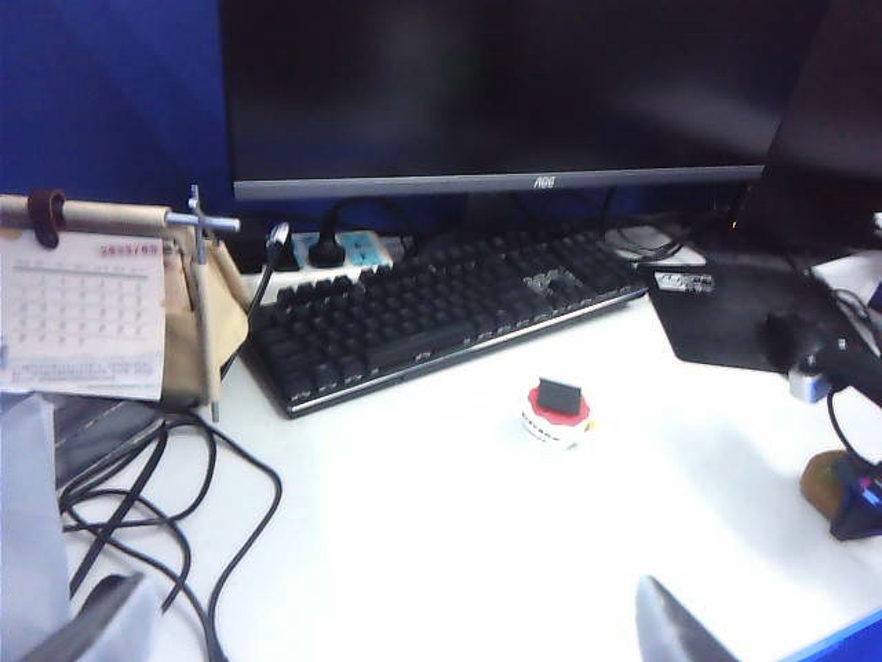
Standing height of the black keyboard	4.6 cm
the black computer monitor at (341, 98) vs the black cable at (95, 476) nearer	The black cable
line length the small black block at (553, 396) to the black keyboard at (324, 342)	20.4 cm
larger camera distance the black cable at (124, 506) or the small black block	The small black block
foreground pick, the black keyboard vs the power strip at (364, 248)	The black keyboard
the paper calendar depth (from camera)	43.2 cm
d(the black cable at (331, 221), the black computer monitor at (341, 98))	15.6 cm
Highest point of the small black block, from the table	5.8 cm
